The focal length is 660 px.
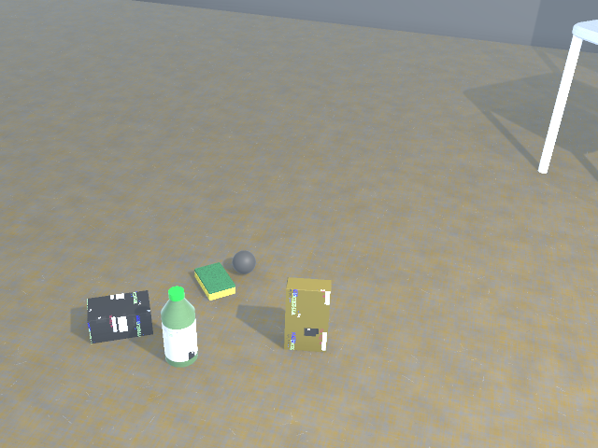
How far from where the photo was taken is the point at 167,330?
1.276 meters

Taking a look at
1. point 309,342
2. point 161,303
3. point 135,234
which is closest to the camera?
point 309,342

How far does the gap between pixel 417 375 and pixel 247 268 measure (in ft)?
1.547

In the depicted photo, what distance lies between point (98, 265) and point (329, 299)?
24.54 inches

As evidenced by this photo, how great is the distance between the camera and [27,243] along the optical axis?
5.461 feet

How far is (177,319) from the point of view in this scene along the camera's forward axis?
1259mm

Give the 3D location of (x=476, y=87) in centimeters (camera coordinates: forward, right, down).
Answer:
(268.9, 72.0, -55.7)

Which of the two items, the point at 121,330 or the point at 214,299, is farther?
the point at 214,299

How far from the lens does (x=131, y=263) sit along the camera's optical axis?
5.273 ft

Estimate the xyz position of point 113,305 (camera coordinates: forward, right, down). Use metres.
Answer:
(1.380, -0.387, 0.171)

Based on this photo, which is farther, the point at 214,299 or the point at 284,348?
the point at 214,299

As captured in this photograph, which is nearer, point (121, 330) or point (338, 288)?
point (121, 330)

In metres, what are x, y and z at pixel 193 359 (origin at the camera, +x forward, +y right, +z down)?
(1.332, -0.212, 0.274)

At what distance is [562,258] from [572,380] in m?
0.444

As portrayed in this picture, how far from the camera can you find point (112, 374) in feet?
4.266

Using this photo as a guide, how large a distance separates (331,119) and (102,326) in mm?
1287

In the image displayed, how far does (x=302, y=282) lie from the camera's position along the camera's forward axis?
130.8 cm

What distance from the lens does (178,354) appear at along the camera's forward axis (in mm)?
1303

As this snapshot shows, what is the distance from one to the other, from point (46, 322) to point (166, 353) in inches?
11.88

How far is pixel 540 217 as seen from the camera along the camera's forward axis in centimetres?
185.2

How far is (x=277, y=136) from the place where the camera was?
2.234 m

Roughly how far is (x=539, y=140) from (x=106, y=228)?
1473mm

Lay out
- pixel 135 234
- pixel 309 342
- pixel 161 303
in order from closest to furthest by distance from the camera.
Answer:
pixel 309 342
pixel 161 303
pixel 135 234
